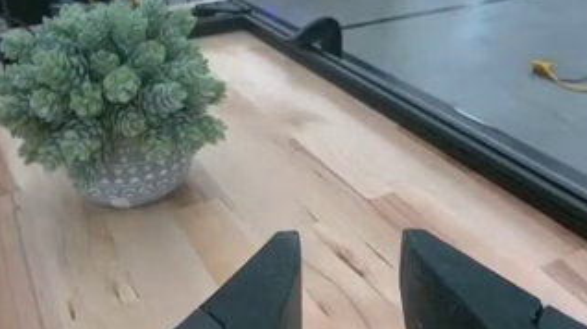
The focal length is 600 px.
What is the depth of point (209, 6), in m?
0.848
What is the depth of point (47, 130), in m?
0.367
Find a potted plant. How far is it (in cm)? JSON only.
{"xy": [104, 89], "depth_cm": 35.4}
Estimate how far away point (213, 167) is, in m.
0.484
